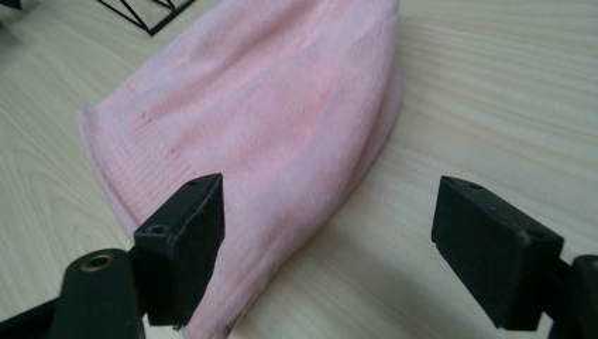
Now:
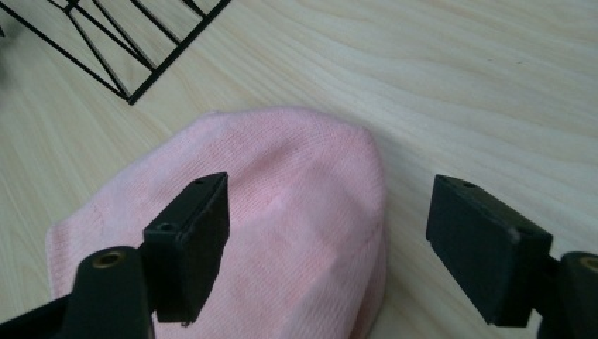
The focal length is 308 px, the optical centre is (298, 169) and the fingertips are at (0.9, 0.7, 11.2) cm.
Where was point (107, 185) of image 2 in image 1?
[142, 67]
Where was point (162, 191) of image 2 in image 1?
[204, 46]
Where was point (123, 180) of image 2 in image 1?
[159, 56]
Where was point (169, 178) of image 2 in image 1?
[210, 33]
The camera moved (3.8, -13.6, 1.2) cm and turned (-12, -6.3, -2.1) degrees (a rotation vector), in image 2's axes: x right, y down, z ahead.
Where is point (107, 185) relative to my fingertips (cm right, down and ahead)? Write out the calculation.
In image 1: (142, 67)
Lens distortion: small
Corrected for the turn = (142, 67) rotated by (12, 6.3, 2.1) degrees = (175, -9)
Shift in y = -9 - 185 = -194 px
Pixels from centre = -9 - 169 = -178 px
Depth = (focal length * move down - pixels from centre * move ahead) / shift = (308 * (-13.6) - (-178) * 1.2) / (-194) = (-4188.8 - (-213.6)) / (-194) = -3975.2 / (-194) = 20.5 cm
Right of the camera = (x - centre x) * depth / focal length = (107 - 298) * 20.5 / 308 = -12.7 cm
Down from the camera = (y - centre y) * depth / focal length = (185 - 169) * 20.5 / 308 = 1.1 cm
Offset = (right, down, depth) - fingertips = (-12.7, 1.1, 20.5) - (0.9, 0.7, 11.2) = (-13.6, 0.4, 9.3) cm
Between the fingers? no
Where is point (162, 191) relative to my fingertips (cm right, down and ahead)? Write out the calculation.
In image 1: (204, 46)
Lens distortion: small
Corrected for the turn = (204, 46) rotated by (12, 6.3, 2.1) degrees = (238, -35)
Shift in y = -35 - 191 = -226 px
Pixels from centre = -35 - 169 = -204 px
Depth = (focal length * move down - pixels from centre * move ahead) / shift = (308 * (-13.6) - (-204) * 1.2) / (-226) = (-4188.8 - (-244.8)) / (-226) = -3944 / (-226) = 17.5 cm
Right of the camera = (x - centre x) * depth / focal length = (162 - 298) * 17.5 / 308 = -7.7 cm
Down from the camera = (y - centre y) * depth / focal length = (191 - 169) * 17.5 / 308 = 1.2 cm
Offset = (right, down, depth) - fingertips = (-7.7, 1.2, 17.5) - (0.9, 0.7, 11.2) = (-8.6, 0.5, 6.3) cm
Between the fingers? no
